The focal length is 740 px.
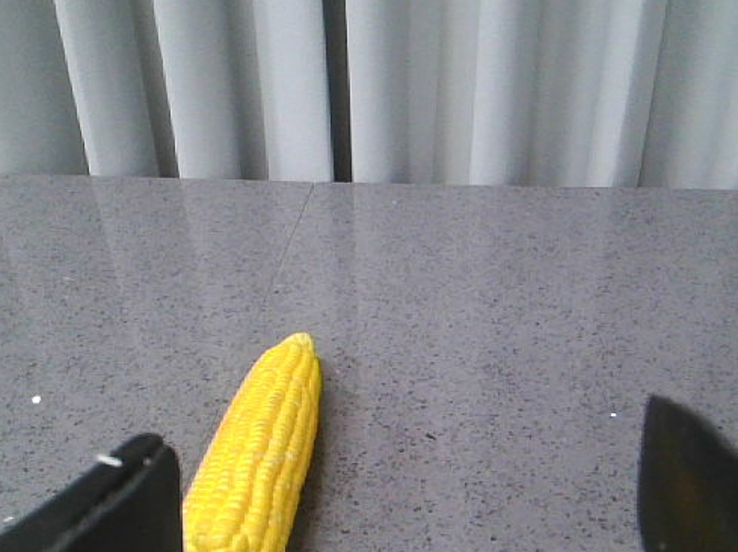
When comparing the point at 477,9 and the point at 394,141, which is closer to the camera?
the point at 477,9

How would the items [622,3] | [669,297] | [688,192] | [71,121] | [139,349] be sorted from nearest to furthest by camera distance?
[139,349] < [669,297] < [622,3] < [688,192] < [71,121]

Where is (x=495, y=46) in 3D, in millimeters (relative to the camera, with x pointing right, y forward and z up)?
(113, 658, 204)

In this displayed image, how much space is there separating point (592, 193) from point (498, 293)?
0.692ft

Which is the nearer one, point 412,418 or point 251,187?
point 412,418

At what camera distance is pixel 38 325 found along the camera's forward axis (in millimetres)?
520

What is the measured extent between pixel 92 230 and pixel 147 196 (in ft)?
0.251

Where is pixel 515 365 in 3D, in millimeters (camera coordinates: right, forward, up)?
(92, 465, -57)

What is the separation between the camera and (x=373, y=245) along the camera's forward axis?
2.016ft

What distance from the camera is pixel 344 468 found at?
1.284ft

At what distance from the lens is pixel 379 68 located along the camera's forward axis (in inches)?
27.07

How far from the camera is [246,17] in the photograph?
689 millimetres

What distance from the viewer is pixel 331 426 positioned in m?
0.422

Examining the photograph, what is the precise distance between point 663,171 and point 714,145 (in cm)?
5.1

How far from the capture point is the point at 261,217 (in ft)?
2.172

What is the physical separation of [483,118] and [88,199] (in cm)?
37.5

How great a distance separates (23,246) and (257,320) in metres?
0.236

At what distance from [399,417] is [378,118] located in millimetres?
368

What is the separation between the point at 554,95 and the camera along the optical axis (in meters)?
0.691

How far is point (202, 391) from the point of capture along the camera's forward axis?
451 millimetres

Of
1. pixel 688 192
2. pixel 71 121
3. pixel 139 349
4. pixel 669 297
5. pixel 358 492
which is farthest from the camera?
pixel 71 121

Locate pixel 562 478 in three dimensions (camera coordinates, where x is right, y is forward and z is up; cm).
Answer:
(9.9, 38.0, -10.4)

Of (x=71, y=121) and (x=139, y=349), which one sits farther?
(x=71, y=121)
